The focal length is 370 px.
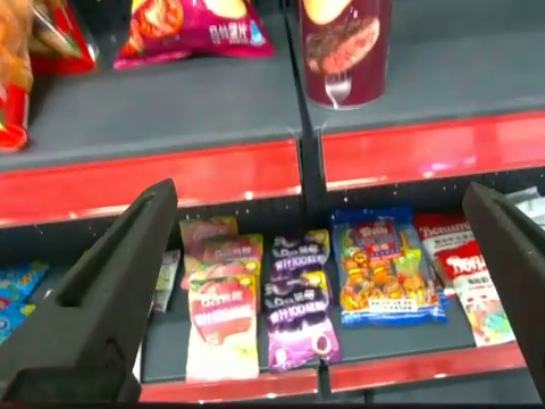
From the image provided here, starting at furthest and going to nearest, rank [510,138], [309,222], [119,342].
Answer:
[309,222] > [510,138] > [119,342]

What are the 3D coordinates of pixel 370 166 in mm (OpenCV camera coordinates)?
(71, -27, 264)

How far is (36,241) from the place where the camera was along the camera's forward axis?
2.456ft

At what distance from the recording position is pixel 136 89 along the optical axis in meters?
0.362

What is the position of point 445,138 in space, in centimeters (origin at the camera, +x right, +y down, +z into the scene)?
(12.4, -4.7, 25.7)

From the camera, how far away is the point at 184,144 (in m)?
0.270

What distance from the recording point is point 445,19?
39.8cm

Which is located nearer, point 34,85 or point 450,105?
point 450,105

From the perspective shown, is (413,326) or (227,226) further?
(227,226)

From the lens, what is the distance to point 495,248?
0.339 feet

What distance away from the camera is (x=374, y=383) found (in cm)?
55.7

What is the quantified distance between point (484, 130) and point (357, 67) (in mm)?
101

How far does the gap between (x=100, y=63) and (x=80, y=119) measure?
0.131 meters

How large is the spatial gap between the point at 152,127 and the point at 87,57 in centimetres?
18.7

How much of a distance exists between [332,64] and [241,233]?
52.3 cm

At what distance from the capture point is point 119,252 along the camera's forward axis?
9.4 centimetres

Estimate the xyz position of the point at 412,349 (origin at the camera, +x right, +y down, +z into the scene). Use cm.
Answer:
(21.3, 22.0, 54.5)

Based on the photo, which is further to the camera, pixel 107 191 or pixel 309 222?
pixel 309 222

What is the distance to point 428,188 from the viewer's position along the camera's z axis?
27.66 inches

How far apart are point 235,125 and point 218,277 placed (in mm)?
412

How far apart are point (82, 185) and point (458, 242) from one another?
59.5 centimetres

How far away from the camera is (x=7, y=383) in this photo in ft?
0.206

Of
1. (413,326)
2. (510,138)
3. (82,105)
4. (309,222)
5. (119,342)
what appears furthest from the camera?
(309,222)
